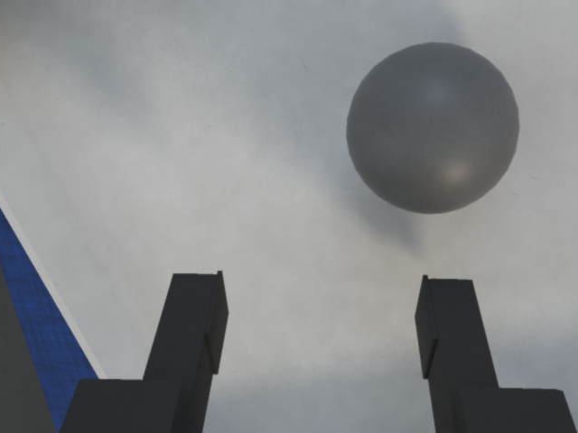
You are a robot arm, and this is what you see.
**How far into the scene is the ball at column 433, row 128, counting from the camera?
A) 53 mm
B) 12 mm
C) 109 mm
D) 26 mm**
C

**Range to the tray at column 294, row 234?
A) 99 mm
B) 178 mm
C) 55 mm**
B

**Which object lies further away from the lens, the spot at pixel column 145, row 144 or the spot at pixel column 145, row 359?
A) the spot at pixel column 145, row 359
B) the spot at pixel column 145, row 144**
A

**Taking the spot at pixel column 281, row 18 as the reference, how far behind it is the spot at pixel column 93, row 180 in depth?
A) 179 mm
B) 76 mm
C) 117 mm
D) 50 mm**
D

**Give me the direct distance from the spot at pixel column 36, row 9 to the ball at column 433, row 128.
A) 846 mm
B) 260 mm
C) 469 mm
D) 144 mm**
D

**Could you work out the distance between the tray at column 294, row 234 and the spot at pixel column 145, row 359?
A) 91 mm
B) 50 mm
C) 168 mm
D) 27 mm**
A

